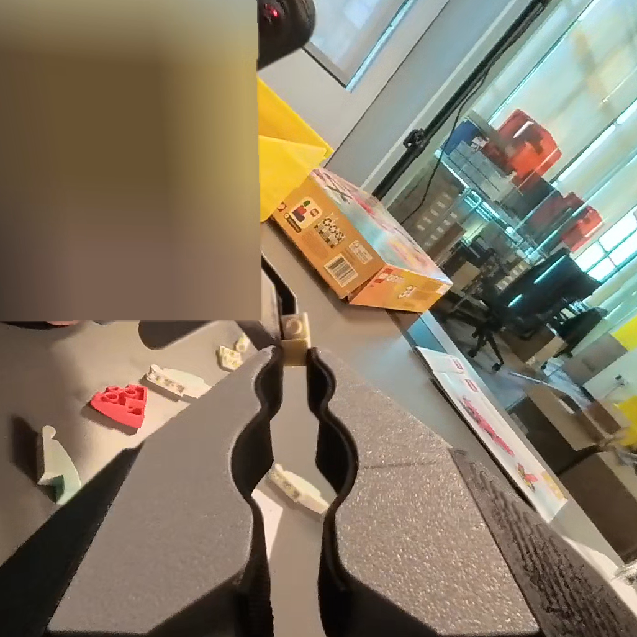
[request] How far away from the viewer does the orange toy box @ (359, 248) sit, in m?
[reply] 0.547
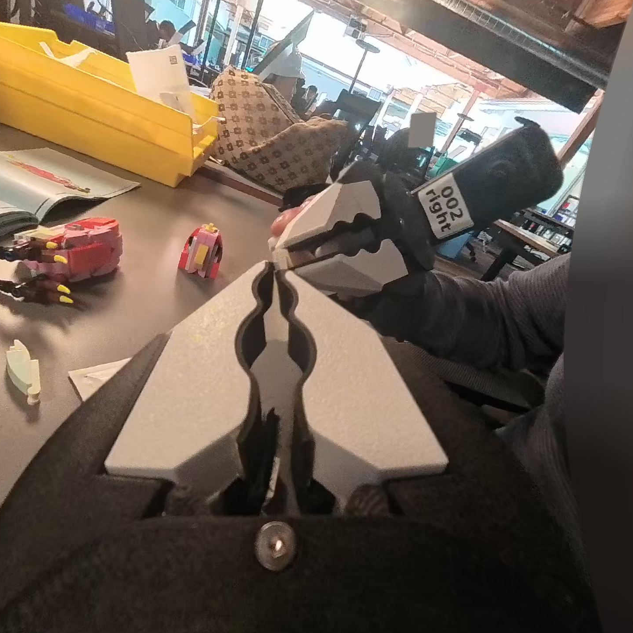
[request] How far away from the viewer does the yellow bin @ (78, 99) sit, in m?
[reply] 0.403
